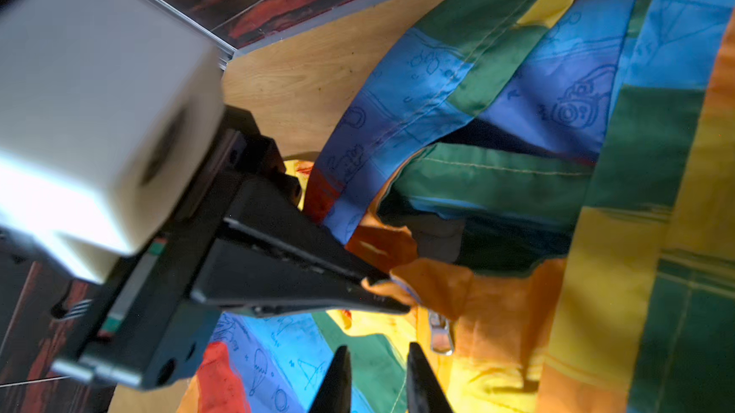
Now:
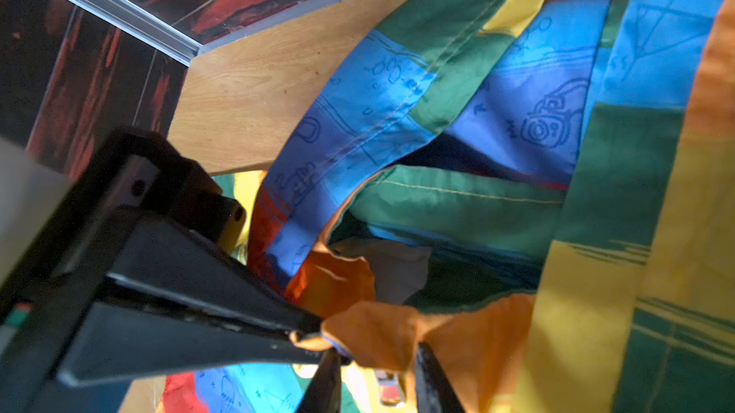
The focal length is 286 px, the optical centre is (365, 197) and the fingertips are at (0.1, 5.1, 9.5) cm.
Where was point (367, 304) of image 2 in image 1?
[427, 260]
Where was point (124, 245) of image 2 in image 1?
[235, 197]
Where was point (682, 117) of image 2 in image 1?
[703, 95]
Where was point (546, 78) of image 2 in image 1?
[576, 66]
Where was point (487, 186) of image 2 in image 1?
[520, 162]
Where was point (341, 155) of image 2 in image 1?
[386, 137]
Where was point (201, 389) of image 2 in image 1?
[234, 361]
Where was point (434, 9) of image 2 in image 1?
[469, 8]
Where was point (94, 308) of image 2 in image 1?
[215, 243]
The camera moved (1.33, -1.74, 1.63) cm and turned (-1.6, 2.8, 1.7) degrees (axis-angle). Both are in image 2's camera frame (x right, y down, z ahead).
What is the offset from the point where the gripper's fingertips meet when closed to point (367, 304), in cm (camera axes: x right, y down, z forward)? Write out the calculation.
In image 1: (427, 260)
Lens distortion: small
With the camera's turn undone = (427, 260) rotated by (1.6, -2.8, -1.7) degrees = (414, 249)
Disparity in y = 249 - 304 = -55 px
Pixels from centre = 249 - 197 = 52 px
Depth = (focal length * move down - pixels from centre * move ahead) / disparity = (286 * (-1.74) - 52 * 1.63) / (-55) = (-497.64 - 84.76) / (-55) = -582.4 / (-55) = 10.6 cm
Right of the camera ~ 0.1 cm
Down from the camera ~ 3.7 cm
From the fingertips = (right, down, depth) - fingertips = (0.1, 3.7, 10.6) - (0.1, 5.1, 9.5) = (0.0, -1.4, 1.1) cm
Would closing now pinch that exact spot? no
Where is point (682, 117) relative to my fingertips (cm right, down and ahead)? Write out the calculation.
In image 1: (703, 95)
Lens distortion: small
With the camera's turn undone = (703, 95) rotated by (1.6, -2.8, -1.7) degrees = (671, 82)
Disparity in y = 82 - 117 = -35 px
Pixels from centre = 82 - 197 = -115 px
Depth = (focal length * move down - pixels from centre * move ahead) / disparity = (286 * (-1.74) - (-115) * 1.63) / (-35) = (-497.64 - (-187.45)) / (-35) = -310.19 / (-35) = 8.9 cm
Right of the camera ~ 9.9 cm
Down from the camera ~ -2.3 cm
From the fingertips = (right, down, depth) - fingertips = (9.9, -2.3, 8.9) - (0.1, 5.1, 9.5) = (9.8, -7.4, -0.6) cm
Would closing now pinch that exact spot? no
